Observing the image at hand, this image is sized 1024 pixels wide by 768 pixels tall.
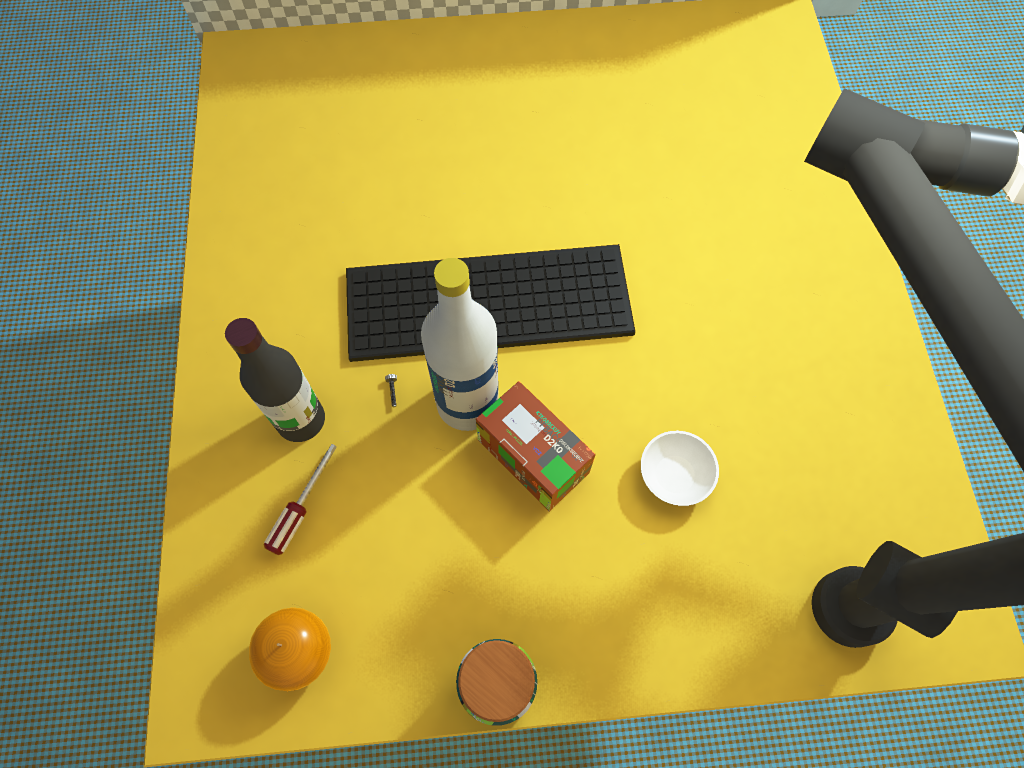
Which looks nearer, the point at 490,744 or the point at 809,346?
the point at 809,346

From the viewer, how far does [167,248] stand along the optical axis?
190.0cm

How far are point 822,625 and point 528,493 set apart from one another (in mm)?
348

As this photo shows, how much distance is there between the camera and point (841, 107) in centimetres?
62.1

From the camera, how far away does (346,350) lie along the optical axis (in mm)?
992

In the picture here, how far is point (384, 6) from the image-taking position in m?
1.189

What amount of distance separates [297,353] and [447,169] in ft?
1.099

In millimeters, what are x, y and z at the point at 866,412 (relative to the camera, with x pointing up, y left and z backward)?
(-35, -431, -963)

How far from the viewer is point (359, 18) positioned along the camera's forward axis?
1.204 meters

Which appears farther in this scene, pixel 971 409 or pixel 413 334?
pixel 971 409

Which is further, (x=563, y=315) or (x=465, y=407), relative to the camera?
(x=563, y=315)

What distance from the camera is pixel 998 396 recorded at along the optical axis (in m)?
0.510

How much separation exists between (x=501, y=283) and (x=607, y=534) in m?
0.343

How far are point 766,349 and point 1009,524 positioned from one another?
40.25 inches

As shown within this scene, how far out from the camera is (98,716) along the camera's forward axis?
1.494 metres

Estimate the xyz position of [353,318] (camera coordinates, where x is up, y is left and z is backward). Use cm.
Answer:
(8.2, 19.9, -99.4)

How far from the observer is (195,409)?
37.81 inches
